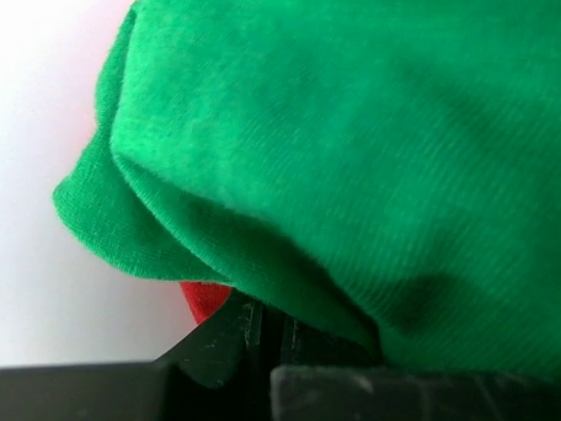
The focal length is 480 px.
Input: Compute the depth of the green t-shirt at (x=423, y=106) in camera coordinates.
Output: 0.075 m.
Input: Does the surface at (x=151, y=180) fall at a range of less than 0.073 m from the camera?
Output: No.
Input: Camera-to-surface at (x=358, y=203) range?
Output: 0.078 m.
